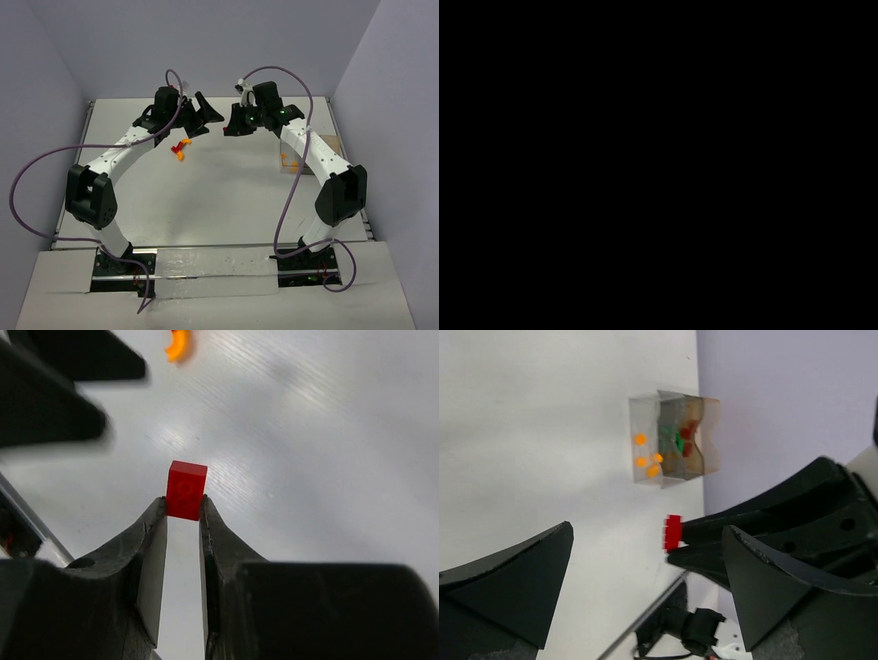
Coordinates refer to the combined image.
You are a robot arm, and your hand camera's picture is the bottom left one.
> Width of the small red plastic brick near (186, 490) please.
About 16 millimetres
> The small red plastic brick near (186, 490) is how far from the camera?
About 136 millimetres
